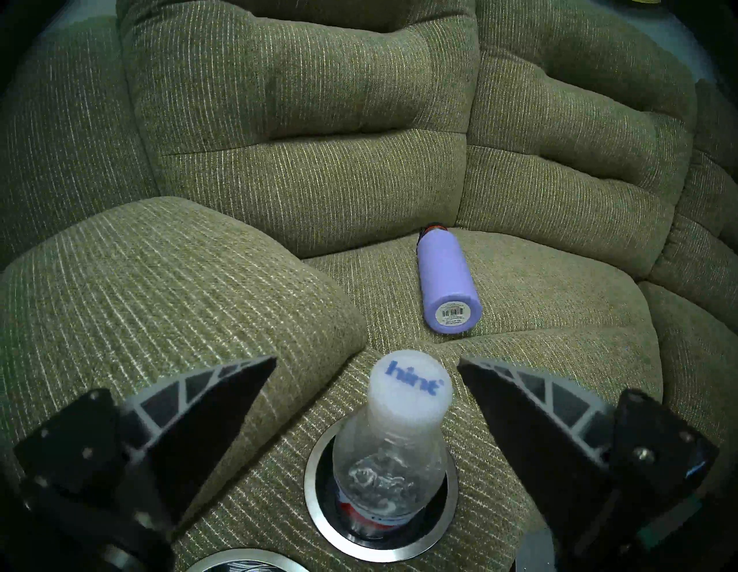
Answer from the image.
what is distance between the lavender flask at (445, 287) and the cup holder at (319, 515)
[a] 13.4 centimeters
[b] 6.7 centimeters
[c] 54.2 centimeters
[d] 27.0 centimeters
d
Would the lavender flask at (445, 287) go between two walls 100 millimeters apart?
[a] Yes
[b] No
a
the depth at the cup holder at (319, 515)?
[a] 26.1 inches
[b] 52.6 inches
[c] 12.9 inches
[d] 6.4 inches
d
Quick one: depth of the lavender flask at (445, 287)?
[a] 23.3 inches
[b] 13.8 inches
b
